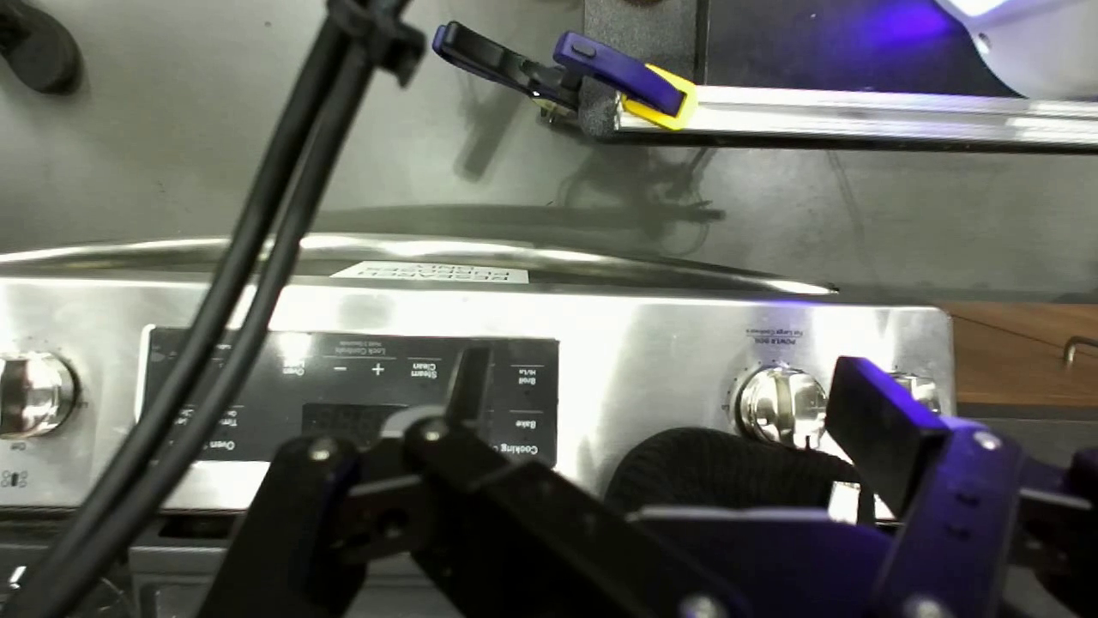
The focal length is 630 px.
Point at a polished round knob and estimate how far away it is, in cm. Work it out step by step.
Location: (36, 376)
Edges: (37, 353), (37, 435)
Size in the image = 435 - 353 = 82 px
Real size: about 4.6 cm
Depth = focal length * real size / size in the image = 630 * 4.6 / 82 = 35.3 cm
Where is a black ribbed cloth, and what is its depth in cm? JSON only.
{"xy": [696, 466], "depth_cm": 33.5}
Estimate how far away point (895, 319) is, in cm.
40.2
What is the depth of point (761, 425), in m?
0.374
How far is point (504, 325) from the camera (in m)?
0.388
